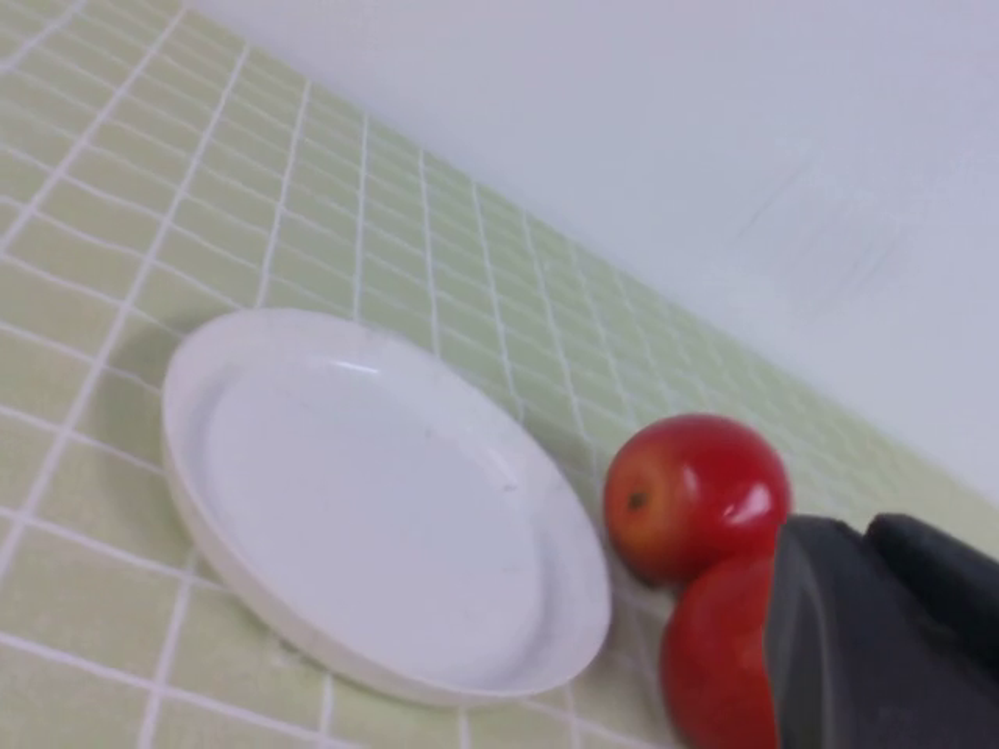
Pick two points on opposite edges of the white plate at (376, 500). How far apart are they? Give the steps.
Real size ≈ 17.7 cm
Opposite edges: (176, 350), (579, 673)
Size in pixels = √((579 − 176)² + (673 − 350)²) = 516 px
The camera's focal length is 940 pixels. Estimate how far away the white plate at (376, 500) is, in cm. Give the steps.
Depth = focal length × real size / size in pixels = 940 × 17.7 / 516 = 32.2 cm
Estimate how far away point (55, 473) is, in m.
0.281
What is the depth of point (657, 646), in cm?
39.8
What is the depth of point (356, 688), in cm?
28.4
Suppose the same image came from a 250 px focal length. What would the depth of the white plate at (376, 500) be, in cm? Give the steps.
Depth = focal length × real size / size in pixels = 250 × 17.7 / 516 = 8.6 cm
